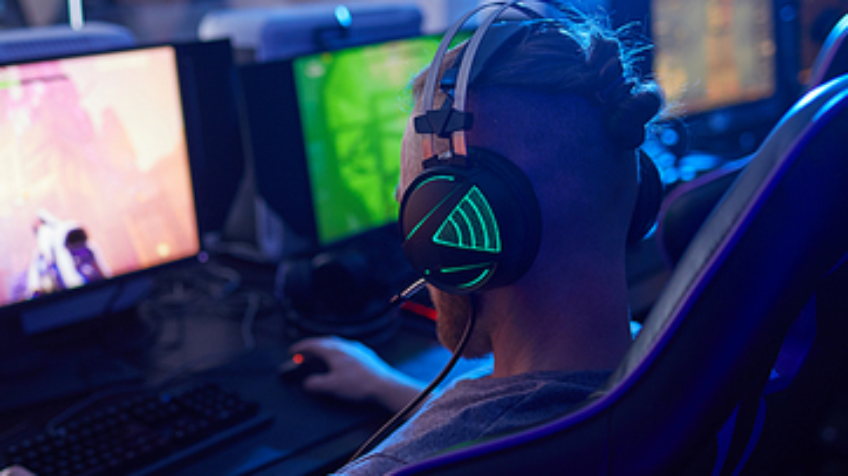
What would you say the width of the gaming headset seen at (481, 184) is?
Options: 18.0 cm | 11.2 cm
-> 18.0 cm
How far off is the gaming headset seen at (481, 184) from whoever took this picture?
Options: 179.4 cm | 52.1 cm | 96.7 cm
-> 96.7 cm
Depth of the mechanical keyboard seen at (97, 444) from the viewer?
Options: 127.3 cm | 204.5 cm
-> 127.3 cm
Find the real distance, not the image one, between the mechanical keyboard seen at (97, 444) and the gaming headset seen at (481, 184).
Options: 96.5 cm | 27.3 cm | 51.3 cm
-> 51.3 cm
